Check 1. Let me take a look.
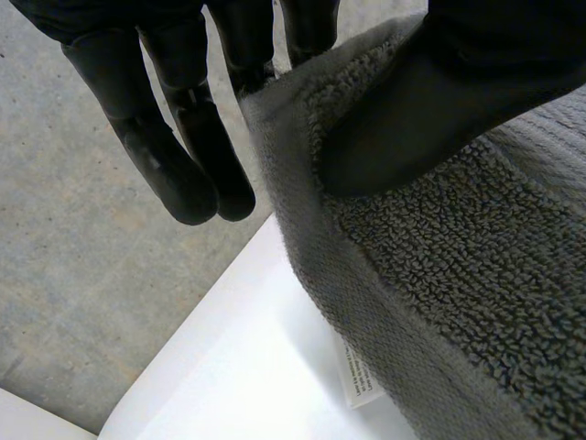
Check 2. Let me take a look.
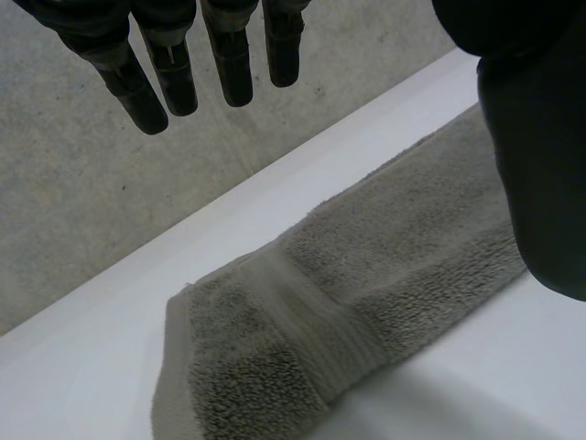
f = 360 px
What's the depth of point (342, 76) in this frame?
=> 761 mm
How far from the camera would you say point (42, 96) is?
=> 530 mm
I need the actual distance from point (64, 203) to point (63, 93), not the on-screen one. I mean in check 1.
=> 138 mm
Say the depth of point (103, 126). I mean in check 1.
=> 461 mm
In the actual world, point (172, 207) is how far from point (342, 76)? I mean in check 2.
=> 445 mm
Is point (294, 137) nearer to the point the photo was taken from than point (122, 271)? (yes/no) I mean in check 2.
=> no
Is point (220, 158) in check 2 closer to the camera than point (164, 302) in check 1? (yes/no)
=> no
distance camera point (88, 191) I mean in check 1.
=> 463 mm
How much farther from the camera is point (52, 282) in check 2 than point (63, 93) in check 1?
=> 132 mm
